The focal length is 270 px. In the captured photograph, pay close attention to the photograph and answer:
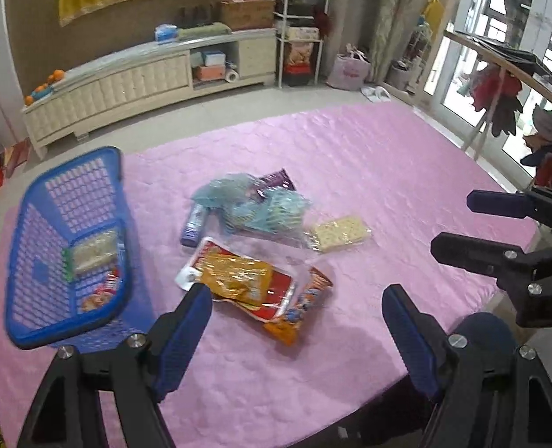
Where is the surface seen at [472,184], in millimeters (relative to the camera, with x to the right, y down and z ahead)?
(431, -85, 474)

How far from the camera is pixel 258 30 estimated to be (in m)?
1.319

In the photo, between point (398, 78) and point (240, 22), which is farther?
point (398, 78)

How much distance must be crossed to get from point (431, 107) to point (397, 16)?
77.0cm

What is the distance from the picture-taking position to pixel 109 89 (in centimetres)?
114.5

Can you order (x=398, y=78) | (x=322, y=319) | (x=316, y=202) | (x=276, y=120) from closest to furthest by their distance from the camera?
(x=322, y=319), (x=316, y=202), (x=276, y=120), (x=398, y=78)

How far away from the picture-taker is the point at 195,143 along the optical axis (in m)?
0.517

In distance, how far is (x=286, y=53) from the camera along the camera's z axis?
4.866ft

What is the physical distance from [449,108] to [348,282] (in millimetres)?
1881

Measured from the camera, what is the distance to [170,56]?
1203 mm

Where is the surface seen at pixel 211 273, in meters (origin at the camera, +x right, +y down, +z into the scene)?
(-0.080, 0.061, 0.323)

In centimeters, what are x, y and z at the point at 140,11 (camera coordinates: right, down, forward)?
(-87.8, -128.6, 110.8)

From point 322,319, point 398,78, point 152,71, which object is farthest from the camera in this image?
point 398,78

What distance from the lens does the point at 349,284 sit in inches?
13.00

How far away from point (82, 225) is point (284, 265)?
33.0cm

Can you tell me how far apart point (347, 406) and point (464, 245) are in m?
0.227

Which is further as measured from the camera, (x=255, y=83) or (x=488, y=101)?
(x=255, y=83)

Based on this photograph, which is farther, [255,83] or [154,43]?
[255,83]

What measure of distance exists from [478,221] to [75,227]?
711mm

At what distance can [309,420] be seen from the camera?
0.224 meters

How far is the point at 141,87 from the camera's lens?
49.35 inches

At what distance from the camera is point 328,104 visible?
153.3 cm

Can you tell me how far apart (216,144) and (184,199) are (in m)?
0.158
